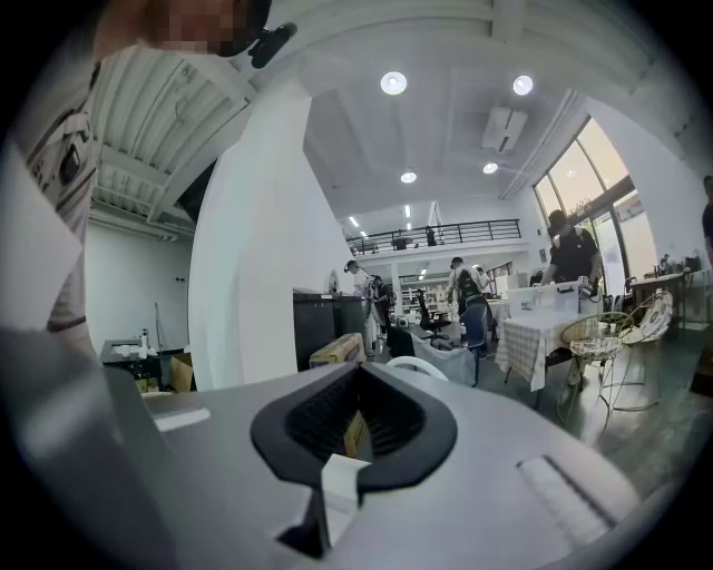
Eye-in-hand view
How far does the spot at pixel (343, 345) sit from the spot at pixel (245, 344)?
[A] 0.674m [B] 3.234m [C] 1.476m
A
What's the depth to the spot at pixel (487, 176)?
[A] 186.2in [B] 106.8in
A
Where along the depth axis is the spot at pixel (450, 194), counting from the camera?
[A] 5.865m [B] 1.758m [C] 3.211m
A
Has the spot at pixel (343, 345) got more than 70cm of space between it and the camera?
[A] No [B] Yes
B
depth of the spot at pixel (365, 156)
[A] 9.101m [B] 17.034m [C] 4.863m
C
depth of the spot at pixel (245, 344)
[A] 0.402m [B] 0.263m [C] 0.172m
A
